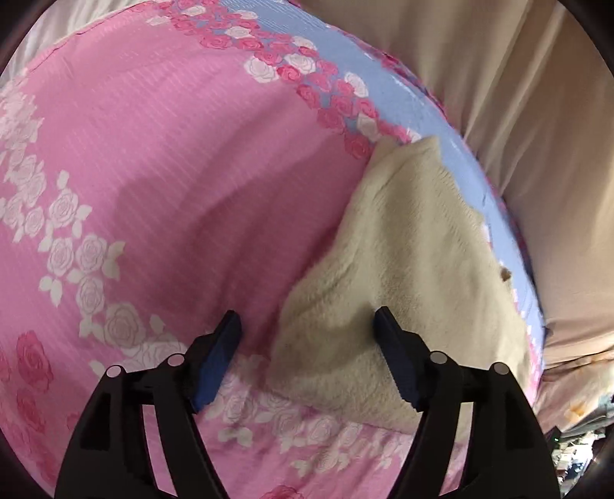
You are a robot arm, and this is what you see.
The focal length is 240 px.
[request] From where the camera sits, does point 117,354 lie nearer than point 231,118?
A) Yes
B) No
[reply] A) Yes
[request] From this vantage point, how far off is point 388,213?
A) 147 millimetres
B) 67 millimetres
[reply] A) 147 millimetres
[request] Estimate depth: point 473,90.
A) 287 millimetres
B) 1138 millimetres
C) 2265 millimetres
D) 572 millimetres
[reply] A) 287 millimetres
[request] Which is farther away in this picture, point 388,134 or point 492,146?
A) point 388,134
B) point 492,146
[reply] B) point 492,146
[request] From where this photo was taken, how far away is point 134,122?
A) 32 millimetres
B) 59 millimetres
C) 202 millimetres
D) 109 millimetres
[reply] D) 109 millimetres
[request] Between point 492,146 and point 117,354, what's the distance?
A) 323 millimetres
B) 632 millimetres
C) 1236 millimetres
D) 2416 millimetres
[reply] B) 632 millimetres
